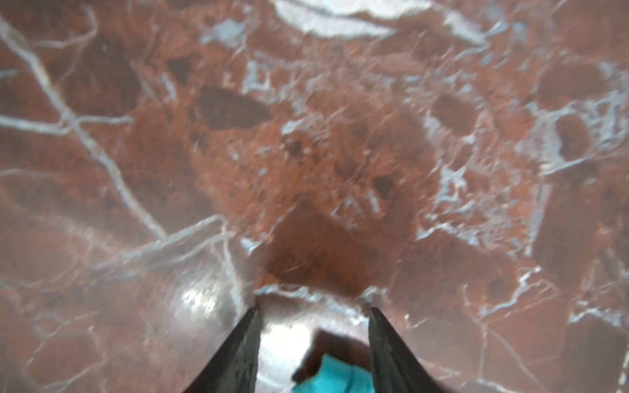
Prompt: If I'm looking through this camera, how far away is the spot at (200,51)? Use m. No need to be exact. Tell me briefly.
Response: In this image, the depth of the spot at (200,51) is roughly 0.08 m.

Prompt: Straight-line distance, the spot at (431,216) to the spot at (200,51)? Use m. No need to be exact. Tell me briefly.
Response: The spot at (431,216) and the spot at (200,51) are 0.11 m apart.

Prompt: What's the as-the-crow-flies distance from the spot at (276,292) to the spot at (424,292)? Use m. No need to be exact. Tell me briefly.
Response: The distance from the spot at (276,292) to the spot at (424,292) is 0.07 m.

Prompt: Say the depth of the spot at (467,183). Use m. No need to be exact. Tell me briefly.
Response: The distance between the lens and the spot at (467,183) is 0.09 m.

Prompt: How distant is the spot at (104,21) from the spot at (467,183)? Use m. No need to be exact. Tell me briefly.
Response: The real-world distance between the spot at (467,183) and the spot at (104,21) is approximately 0.15 m.

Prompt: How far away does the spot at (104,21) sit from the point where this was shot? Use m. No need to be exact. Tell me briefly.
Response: Along the camera's viewing axis, the spot at (104,21) is 0.08 m out.

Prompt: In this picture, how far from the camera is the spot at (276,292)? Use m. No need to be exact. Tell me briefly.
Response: The distance between the lens and the spot at (276,292) is 0.10 m.

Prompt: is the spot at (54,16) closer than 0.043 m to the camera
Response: No.

